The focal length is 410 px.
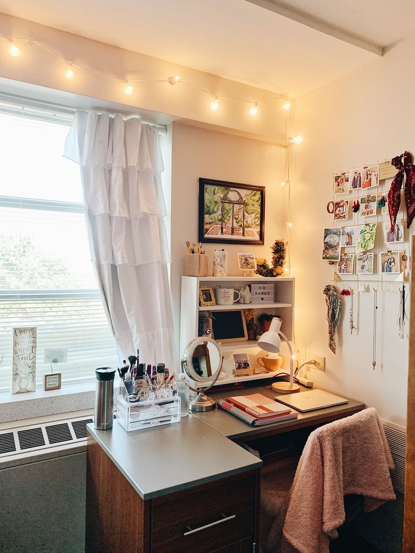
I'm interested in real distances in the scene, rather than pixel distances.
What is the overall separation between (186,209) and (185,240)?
7.5 inches

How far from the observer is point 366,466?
6.13ft

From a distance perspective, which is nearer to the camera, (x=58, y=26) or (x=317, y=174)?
(x=58, y=26)

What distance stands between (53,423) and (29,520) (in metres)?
0.42

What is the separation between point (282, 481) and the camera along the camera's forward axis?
2.02 metres

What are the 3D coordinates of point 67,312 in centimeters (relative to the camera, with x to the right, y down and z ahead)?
(-78, 20, 228)

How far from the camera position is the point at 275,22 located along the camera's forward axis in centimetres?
195

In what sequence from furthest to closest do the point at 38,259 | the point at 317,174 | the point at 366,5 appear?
the point at 317,174 → the point at 38,259 → the point at 366,5

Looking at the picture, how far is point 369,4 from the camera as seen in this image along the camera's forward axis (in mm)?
1860

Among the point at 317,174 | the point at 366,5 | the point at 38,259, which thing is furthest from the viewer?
the point at 317,174

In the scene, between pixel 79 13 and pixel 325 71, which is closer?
pixel 79 13

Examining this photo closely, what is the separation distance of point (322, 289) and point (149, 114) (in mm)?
1476

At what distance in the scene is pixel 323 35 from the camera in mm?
2041

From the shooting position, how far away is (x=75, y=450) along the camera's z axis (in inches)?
74.0

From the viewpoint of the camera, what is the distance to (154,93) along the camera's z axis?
229 centimetres

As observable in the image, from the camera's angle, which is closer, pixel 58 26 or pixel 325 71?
pixel 58 26

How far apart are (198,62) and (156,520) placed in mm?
2265

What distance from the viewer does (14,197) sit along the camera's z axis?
7.02 ft

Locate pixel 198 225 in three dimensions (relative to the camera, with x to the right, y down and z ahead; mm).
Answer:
(-58, -315, 2539)

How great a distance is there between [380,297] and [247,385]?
97 centimetres

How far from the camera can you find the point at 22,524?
5.82ft

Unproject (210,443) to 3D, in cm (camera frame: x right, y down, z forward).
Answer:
(1, 68, 167)

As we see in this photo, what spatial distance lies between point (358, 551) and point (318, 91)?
2.70 m
